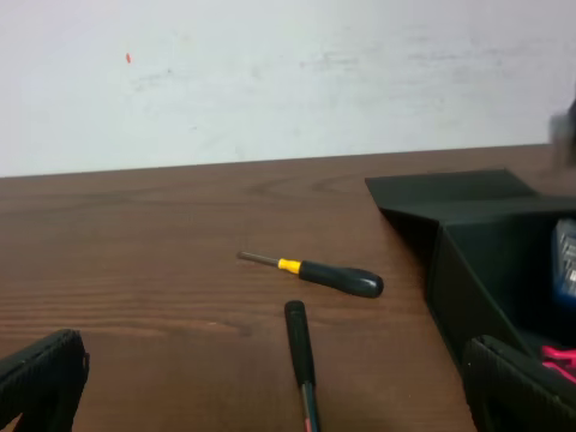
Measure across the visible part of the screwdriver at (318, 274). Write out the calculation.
Physical size ≈ 14.7 cm
Opposite edges: (240, 259), (383, 287)
Size in pixels = √((383 − 240)² + (287 − 259)²) = 146 px
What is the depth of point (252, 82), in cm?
55.9
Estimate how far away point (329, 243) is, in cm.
42.0
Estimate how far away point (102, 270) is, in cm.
40.4
